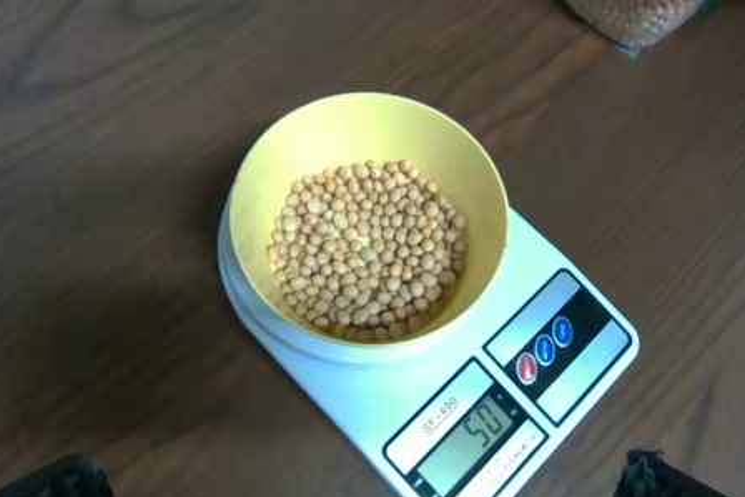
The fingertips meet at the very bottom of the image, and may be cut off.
Where do I need to move, side to side and up and down, to be pointing at the bowl at (353, 127)?
Depth aside, aligning with the bowl at (353, 127) needs a move of 0.3 in left and 1.3 in up.
How far do I need to slide sideways to line up with the display at (483, 426)?
I need to move sideways to line up with the display at (483, 426), and the move is 2.3 in right.
How far does the display at (483, 426) lie from the point of view of this shot?
From where the picture was taken, the display at (483, 426) is about 10.7 in away.
